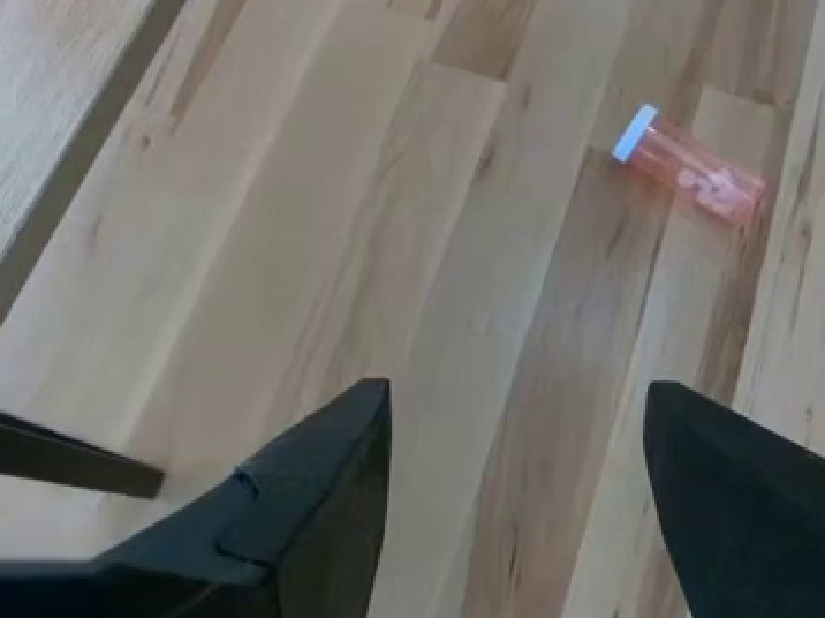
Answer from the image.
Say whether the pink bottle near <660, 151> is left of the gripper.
no
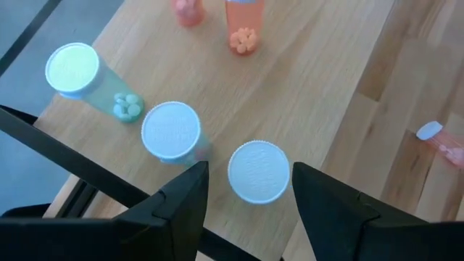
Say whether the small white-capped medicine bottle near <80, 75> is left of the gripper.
yes
